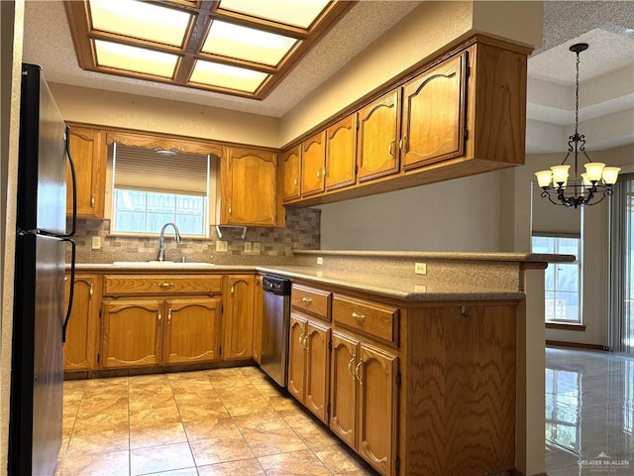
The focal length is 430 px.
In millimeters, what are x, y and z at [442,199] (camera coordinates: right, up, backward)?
(1541, 469, -5301)

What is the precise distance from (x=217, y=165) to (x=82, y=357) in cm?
214

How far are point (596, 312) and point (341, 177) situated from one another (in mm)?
4118

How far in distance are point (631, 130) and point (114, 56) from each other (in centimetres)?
517

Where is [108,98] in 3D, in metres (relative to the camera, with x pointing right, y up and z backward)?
(-1.85, 1.23, -3.82)

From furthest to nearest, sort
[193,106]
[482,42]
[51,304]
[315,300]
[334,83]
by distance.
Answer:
1. [193,106]
2. [334,83]
3. [315,300]
4. [482,42]
5. [51,304]

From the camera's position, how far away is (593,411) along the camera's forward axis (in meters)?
2.95

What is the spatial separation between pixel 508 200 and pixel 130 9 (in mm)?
4967

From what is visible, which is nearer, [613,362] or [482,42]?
[482,42]

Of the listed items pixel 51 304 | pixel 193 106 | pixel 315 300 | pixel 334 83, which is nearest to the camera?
pixel 51 304

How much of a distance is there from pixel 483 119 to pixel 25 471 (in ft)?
7.47

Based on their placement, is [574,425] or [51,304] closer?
[51,304]

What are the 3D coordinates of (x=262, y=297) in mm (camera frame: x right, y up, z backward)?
(-467, -509, -3658)

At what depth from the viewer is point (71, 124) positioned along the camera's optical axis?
12.1ft

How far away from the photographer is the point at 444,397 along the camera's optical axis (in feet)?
6.07

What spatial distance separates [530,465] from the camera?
1.96 meters

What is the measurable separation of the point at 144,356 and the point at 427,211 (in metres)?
3.43

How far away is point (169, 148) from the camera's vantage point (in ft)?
13.3

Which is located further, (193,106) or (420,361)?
(193,106)

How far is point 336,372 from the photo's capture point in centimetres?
233

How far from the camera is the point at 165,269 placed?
3.57m

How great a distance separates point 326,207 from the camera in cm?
458

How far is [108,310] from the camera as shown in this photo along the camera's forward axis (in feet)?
11.2
